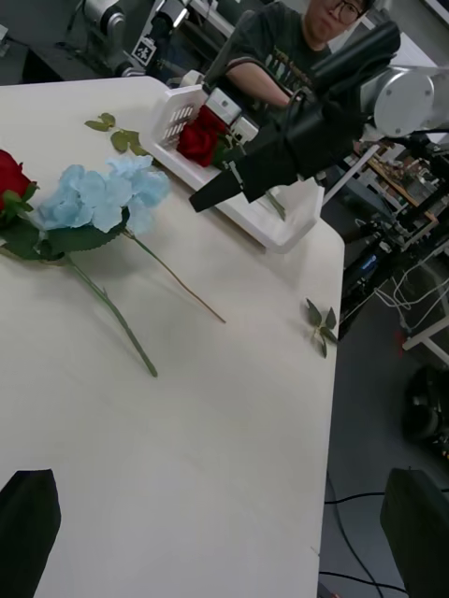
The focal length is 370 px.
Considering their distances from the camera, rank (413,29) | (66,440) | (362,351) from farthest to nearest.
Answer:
1. (413,29)
2. (362,351)
3. (66,440)

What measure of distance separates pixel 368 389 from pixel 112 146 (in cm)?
191.4

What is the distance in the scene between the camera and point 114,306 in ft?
1.44

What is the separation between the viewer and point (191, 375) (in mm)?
448

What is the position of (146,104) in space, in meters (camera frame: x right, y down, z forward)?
(-0.181, -0.466, 0.868)

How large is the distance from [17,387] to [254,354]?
0.31 metres

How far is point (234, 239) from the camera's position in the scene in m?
0.71

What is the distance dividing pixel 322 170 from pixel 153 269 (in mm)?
260

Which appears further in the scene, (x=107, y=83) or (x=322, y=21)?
(x=322, y=21)

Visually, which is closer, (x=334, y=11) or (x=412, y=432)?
(x=334, y=11)

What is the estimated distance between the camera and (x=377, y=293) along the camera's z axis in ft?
9.96

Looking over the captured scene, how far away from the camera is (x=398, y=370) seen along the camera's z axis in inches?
94.84

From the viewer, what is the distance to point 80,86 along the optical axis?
0.74 m

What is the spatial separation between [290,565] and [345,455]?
4.681 feet

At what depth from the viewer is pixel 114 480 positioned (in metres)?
0.32

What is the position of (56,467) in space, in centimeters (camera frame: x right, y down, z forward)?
(-13.9, 14.1, 30.5)

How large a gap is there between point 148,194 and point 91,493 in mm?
320

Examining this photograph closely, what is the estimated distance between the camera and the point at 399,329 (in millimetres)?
2833

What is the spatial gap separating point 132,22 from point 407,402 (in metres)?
2.61

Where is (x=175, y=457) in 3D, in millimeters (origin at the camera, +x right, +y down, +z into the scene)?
(-48, 161, 371)

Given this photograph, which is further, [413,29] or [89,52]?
[413,29]

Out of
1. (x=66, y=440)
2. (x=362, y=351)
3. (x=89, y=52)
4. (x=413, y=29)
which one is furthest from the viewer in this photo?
(x=413, y=29)

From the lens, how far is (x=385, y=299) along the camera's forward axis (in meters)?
3.05
